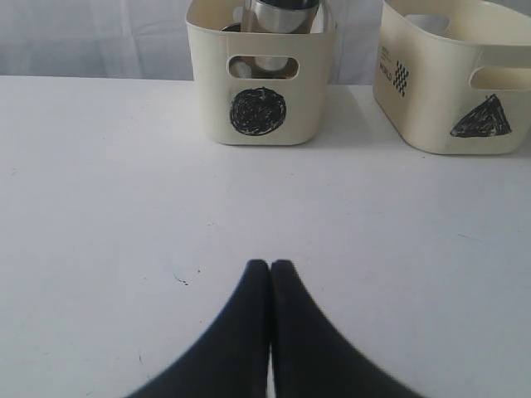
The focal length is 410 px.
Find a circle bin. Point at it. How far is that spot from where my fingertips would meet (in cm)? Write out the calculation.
Where the fingertips would meet: pixel (269, 289), depth ≈ 12.0 cm
Circle bin: pixel (259, 83), depth ≈ 45.8 cm
Ahead = object depth - fingertip depth = 45.8 - 12.0 = 33.8 cm
Right of the fingertips ≈ -0.7 cm
Down from the fingertips ≈ -14.1 cm
Distance = √(ahead² + right² + down²) = √(33.8² + (-0.7)² + (-14.1)²) = 36.6 cm
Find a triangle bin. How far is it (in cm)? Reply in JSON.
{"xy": [456, 83], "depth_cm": 44.7}
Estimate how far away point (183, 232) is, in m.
0.38
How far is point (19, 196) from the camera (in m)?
0.42
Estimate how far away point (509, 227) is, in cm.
40.7
